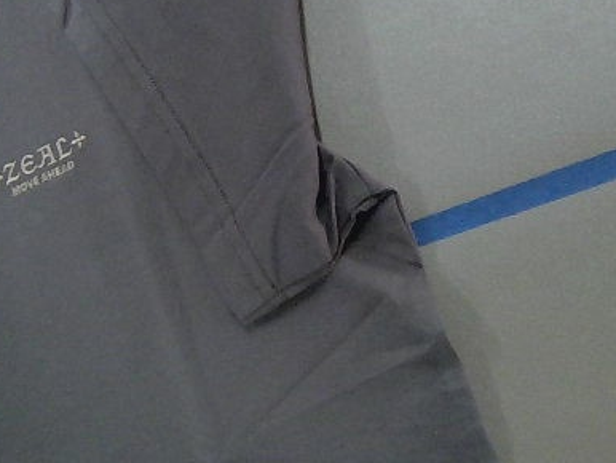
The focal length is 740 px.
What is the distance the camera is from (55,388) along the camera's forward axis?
12.61 inches

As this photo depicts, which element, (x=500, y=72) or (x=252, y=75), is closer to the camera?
(x=500, y=72)

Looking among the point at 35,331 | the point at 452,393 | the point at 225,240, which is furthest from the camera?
the point at 35,331

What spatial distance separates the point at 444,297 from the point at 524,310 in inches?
1.10

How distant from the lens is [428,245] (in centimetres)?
27.7

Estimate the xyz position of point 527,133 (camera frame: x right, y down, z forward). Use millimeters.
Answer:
(79, -36, 267)

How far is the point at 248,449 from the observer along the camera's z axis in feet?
0.956

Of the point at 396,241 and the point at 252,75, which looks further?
the point at 252,75

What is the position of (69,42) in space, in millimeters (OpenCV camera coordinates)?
(-110, -87, 331)

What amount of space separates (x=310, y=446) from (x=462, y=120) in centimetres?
13.5

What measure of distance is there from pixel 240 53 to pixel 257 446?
0.157 m

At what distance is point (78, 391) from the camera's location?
0.316m

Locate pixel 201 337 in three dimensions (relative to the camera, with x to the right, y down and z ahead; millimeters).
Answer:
(-43, 43, 300)

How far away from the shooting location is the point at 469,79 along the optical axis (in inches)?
10.82

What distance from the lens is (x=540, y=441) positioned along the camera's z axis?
26.1 centimetres

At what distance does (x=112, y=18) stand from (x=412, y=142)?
0.149 metres

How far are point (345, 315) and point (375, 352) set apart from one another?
1.7cm

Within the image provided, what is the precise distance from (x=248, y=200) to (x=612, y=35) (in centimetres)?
14.7

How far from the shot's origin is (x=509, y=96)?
0.886 feet

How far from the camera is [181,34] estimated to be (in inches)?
12.31

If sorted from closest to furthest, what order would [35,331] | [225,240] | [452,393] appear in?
[452,393] < [225,240] < [35,331]

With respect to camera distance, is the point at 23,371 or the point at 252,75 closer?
the point at 252,75

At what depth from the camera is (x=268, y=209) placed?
28.7cm
